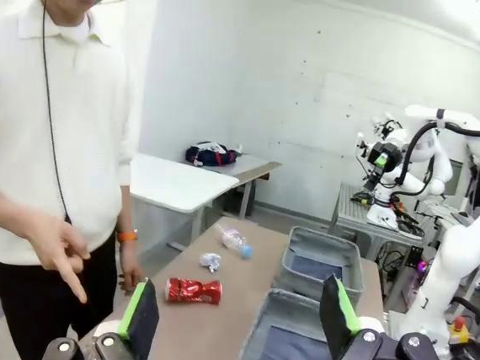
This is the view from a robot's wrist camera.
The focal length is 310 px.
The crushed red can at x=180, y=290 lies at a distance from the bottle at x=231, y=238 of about thirty-one centimetres.
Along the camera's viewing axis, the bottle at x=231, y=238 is ninety-two centimetres out.
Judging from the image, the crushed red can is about thirteen centimetres long.
